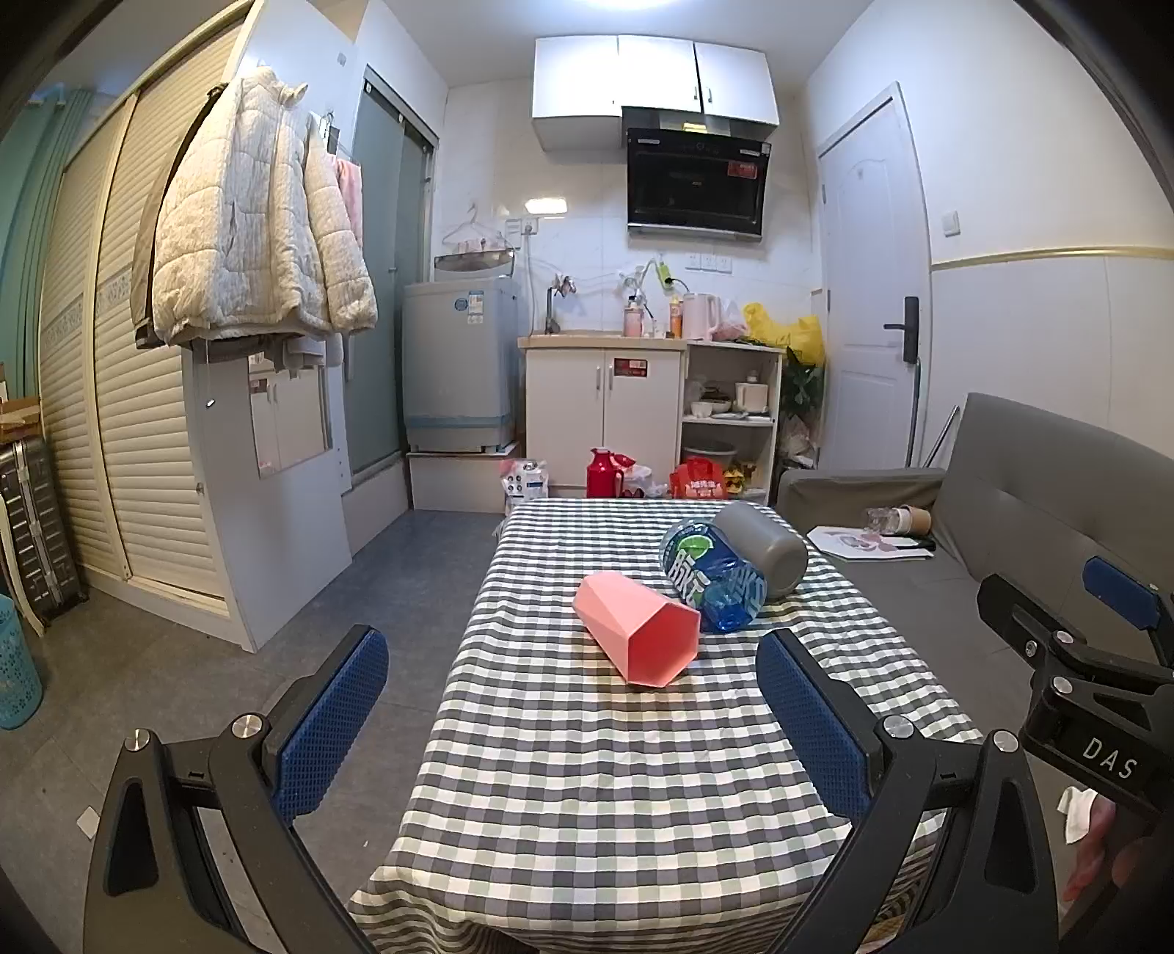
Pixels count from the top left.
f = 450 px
Where in the image can you see the pink faceted cup?
Answer:
column 637, row 630
Give a pixel on a grey flask, and its distance along the optical axis in millimeters.
Answer:
column 764, row 547, 401 millimeters
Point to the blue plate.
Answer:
Not in this picture
Check whether the camera can see a checked tablecloth. (Y/N)
Answer:
Y
